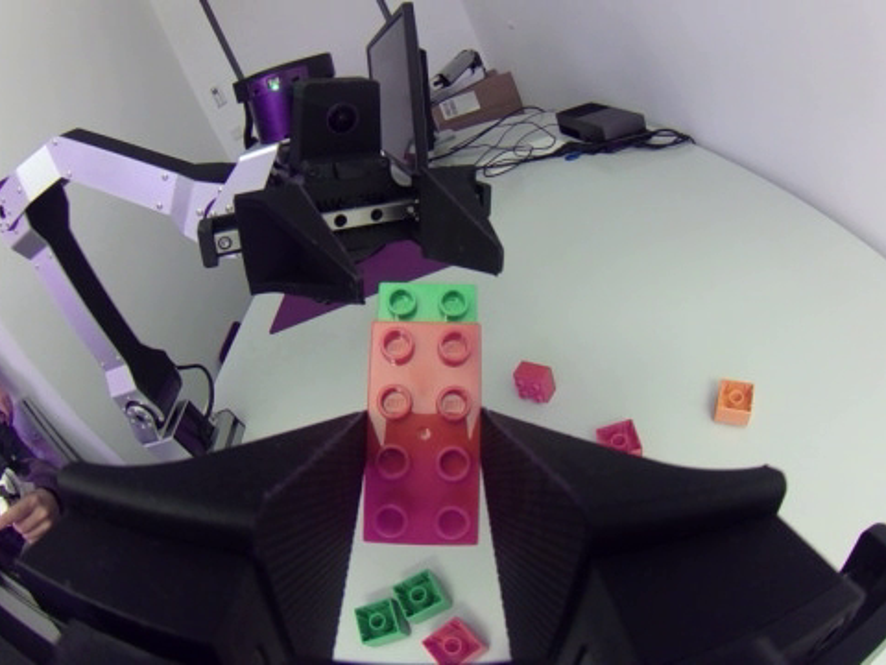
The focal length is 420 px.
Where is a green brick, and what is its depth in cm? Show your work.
Pixel: (438, 303)
Edge pixels: (379, 301), (474, 303)
Span in the image = √((474 − 379)² + (303 − 301)²) = 95 px
True span ≈ 3.0 cm
Distance from the camera = focal length × true span ÷ span in the image = 420 × 3.0 ÷ 95 = 13.3 cm
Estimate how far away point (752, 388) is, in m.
0.265
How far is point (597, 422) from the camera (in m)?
0.337
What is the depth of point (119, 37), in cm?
148.2
